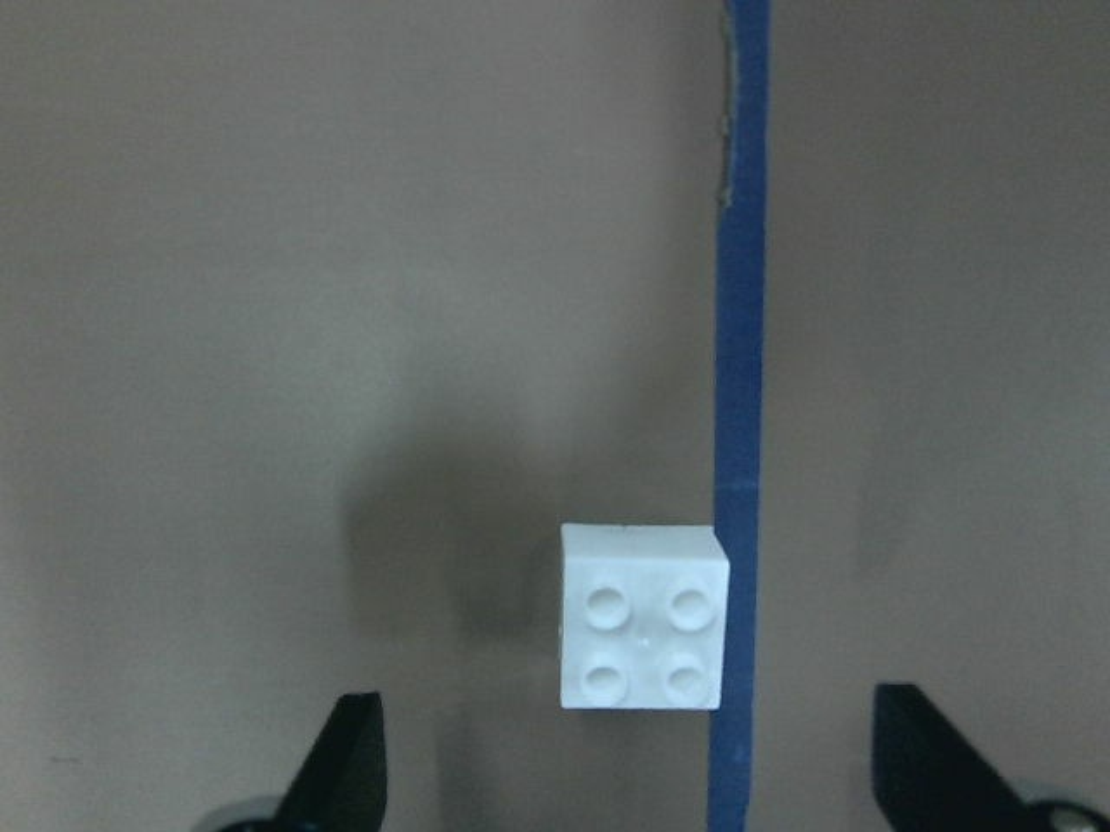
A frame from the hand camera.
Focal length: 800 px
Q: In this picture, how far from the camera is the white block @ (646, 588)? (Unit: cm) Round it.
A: 16 cm
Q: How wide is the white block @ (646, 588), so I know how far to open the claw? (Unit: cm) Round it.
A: 3 cm
